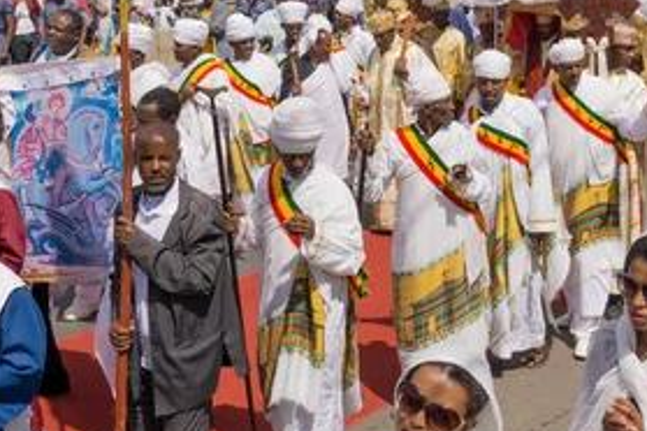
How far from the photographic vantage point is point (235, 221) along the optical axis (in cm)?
596

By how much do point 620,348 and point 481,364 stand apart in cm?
44

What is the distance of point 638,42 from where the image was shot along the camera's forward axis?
9.20 metres

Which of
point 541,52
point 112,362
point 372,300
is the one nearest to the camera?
point 112,362

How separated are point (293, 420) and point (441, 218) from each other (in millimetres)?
1439

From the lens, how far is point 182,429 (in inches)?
201

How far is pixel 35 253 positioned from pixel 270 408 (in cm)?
156

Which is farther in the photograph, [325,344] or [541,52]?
[541,52]

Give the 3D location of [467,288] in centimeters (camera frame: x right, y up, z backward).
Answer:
(75, -38, -676)

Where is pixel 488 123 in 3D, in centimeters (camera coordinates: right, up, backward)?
(94, 52, -748)

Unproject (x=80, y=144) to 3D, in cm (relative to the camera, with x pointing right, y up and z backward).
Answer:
(-123, 36, -663)

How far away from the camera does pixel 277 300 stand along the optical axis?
5786 millimetres

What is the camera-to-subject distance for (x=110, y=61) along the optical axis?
22.5 ft

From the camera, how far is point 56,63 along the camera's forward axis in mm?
6639

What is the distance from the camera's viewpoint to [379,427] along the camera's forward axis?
23.2 ft

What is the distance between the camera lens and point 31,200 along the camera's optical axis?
6.54 metres

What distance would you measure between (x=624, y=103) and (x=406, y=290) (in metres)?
2.21

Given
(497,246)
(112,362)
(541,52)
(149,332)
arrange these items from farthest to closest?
(541,52)
(497,246)
(112,362)
(149,332)

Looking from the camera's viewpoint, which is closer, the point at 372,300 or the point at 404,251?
the point at 404,251

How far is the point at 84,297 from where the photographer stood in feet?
29.5

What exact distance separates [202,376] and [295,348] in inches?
28.0

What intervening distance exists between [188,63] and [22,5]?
1248 cm

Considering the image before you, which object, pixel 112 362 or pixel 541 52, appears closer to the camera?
pixel 112 362
